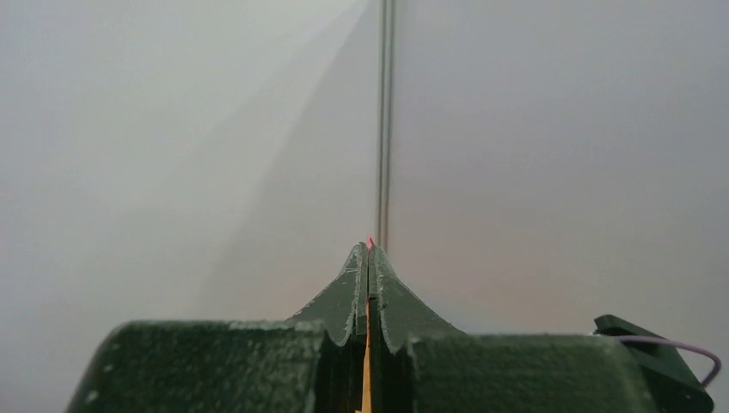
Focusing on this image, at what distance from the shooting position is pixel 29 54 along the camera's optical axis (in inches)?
16.61

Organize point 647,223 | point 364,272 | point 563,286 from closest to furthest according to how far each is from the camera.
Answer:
point 364,272
point 647,223
point 563,286

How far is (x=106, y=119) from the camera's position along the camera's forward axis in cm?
49.7

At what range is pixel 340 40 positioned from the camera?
82.8 cm

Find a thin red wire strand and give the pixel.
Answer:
(370, 243)

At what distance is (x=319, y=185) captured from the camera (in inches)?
34.98

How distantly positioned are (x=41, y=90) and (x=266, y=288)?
0.529 m

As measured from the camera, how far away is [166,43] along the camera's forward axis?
0.534m

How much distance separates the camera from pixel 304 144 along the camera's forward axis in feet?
2.675

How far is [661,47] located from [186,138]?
83.4 cm

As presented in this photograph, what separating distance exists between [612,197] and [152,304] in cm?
90.4

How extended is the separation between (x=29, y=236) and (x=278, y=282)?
0.471m

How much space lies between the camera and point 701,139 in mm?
661

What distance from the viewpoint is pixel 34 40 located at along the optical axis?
16.63 inches

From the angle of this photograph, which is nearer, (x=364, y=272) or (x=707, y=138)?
(x=364, y=272)

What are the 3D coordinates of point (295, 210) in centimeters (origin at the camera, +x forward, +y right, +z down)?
(84.3, -17.2, 0.1)

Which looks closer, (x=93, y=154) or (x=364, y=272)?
(x=364, y=272)

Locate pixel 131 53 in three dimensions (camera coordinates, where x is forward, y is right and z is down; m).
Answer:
(0.501, -0.328, -0.213)
